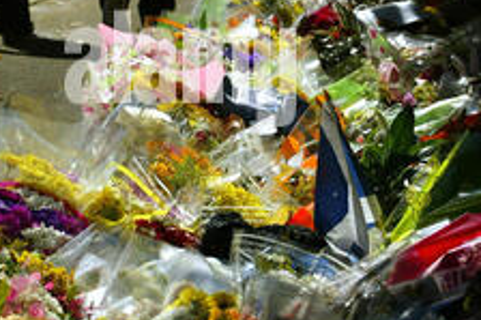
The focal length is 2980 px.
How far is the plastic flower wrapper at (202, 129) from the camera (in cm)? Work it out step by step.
Endpoints: (158, 110), (246, 126)
True size: about 26.6 cm
Apparent size = sqrt((246 - 158)^2 + (126 - 110)^2) = 89 px
Depth = focal length * true size / apparent size = 2980 * 26.6 / 89 = 890.7 cm
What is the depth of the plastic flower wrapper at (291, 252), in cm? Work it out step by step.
Endpoints: (231, 262), (347, 259)
True size: about 25.1 cm
Apparent size = sqrt((347 - 231)^2 + (262 - 259)^2) = 116 px
Depth = focal length * true size / apparent size = 2980 * 25.1 / 116 = 644.8 cm
